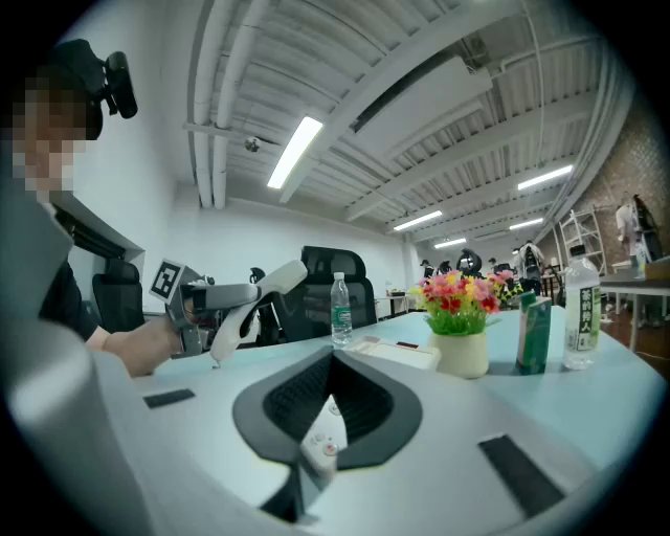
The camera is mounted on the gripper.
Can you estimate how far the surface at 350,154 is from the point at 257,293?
They're about 2.54 m apart.

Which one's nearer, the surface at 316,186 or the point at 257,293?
The point at 257,293 is in front.

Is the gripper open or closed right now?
The dark gripper piece at the bottom looks spread open, with a white object showing in the gap in its middle.

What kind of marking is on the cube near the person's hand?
It has a black and white square pattern, like a fiducial marker.

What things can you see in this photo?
There are plastic bottles, a pot of artificial-looking flowers, a green box, a white tray, office chairs, tables, and a person holding a device.

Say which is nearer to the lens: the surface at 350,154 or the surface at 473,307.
That would be the surface at 473,307.

